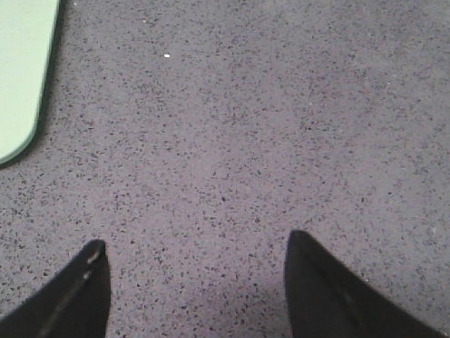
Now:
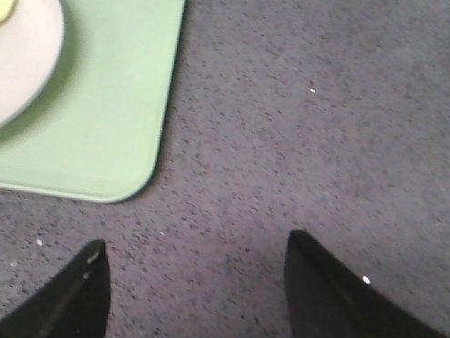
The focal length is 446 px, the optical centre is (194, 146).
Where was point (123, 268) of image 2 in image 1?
[10, 223]
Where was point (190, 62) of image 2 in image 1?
[71, 41]
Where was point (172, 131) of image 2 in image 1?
[56, 99]
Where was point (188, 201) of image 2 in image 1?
[74, 155]
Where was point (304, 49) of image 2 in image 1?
[178, 16]
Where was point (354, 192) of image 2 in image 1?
[233, 121]
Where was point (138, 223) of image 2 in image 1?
[24, 182]
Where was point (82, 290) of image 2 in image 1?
on the gripper
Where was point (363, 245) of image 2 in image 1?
[245, 164]
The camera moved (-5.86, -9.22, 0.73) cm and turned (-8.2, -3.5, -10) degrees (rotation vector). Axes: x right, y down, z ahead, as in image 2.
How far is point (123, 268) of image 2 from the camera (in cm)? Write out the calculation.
Same point in image 1: (10, 223)
Lens distortion: small
With the camera's turn undone = (10, 223) rotated by (8.2, 3.5, 10) degrees = (38, 128)
Parallax in y = 128 − 268 = -140 px
Pixels from centre = 128 − 146 = -18 px
Depth = (focal length × move down − pixels from centre × move ahead) ÷ parallax = (446 × (-9.22) − (-18) × 0.73) ÷ (-140) = (-4112.12 − (-13.14)) ÷ (-140) = -4098.98 ÷ (-140) = 29.3 cm
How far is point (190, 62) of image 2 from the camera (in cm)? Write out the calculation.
Same point in image 1: (71, 41)
Lens distortion: small
With the camera's turn undone = (71, 41) rotated by (8.2, 3.5, 10) degrees = (121, -45)
Parallax in y = -45 − 62 = -107 px
Pixels from centre = -45 − 146 = -191 px
Depth = (focal length × move down − pixels from centre × move ahead) ÷ parallax = (446 × (-9.22) − (-191) × 0.73) ÷ (-107) = (-4112.12 − (-139.43)) ÷ (-107) = -3972.69 ÷ (-107) = 37.1 cm
